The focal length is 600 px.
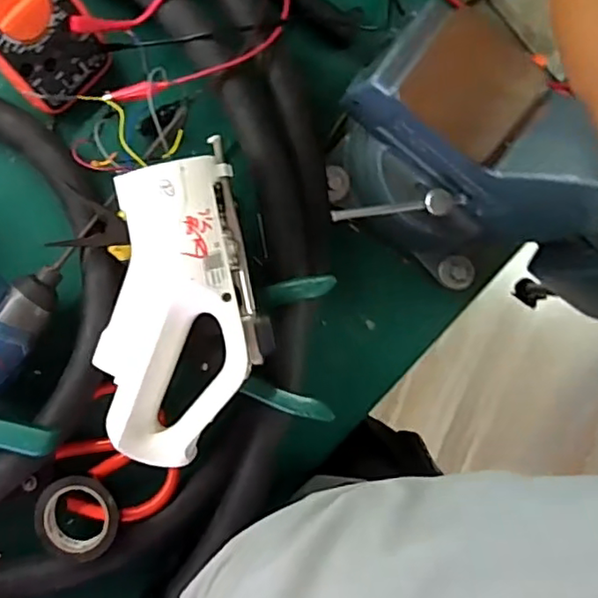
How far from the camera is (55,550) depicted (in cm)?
45.5

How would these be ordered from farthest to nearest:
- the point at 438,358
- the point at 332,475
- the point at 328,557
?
the point at 438,358 > the point at 332,475 > the point at 328,557

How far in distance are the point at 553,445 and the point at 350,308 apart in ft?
3.94

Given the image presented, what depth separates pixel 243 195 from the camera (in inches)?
19.90

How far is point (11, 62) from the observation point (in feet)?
1.35

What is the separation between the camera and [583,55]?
31.9 centimetres

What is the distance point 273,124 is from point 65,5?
176mm

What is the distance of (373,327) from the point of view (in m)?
0.56

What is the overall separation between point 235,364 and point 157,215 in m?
0.12

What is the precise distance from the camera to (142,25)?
452mm

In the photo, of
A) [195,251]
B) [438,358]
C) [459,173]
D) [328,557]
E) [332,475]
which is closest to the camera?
[328,557]

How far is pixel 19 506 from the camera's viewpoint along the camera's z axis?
1.548 ft

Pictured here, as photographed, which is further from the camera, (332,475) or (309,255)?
(332,475)

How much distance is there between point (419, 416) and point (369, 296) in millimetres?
960

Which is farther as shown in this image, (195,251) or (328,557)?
(195,251)

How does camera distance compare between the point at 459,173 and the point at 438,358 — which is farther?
the point at 438,358

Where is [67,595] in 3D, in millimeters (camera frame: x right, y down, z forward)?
(-203, 262, 495)

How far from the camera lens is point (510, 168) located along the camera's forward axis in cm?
42.8

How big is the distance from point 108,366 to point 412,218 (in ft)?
0.87

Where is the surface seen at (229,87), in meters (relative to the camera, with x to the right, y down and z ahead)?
(-0.055, -0.160, 0.454)

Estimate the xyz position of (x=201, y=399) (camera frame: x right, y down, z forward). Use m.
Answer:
(-0.076, 0.077, 0.446)

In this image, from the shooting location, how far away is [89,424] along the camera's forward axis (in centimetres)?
47.1

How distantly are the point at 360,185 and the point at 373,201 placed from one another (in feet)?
0.06
